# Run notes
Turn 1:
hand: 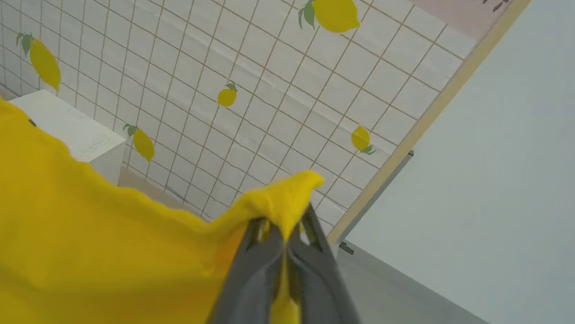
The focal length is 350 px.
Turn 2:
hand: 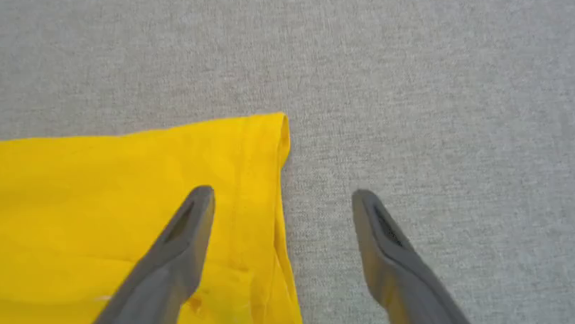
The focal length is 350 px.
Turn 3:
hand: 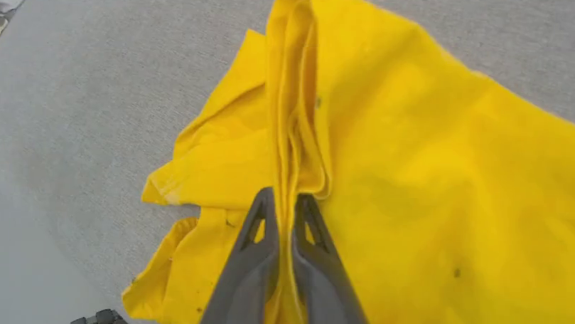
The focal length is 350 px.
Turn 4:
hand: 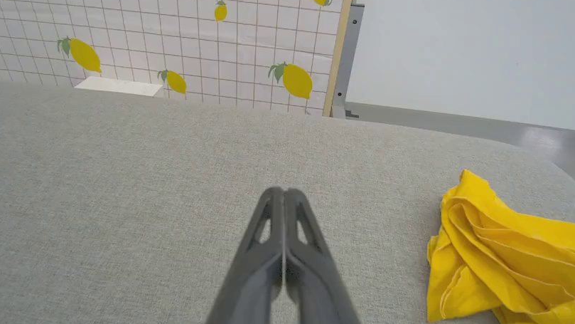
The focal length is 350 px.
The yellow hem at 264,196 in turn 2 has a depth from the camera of 6 in.
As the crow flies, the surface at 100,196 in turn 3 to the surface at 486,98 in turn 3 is 11 in.
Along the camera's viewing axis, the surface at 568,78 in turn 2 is 7 in out.
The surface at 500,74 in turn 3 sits 8 in from the camera.
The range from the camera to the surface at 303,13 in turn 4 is 33 in.
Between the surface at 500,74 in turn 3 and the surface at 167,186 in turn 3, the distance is 8 in.
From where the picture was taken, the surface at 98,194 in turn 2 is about 6 in away.
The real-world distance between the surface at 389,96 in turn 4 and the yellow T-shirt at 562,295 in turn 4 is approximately 39 in.
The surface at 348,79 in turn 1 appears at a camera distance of 21 in.
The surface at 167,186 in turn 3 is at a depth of 9 in.
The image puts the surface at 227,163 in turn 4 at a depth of 14 in.
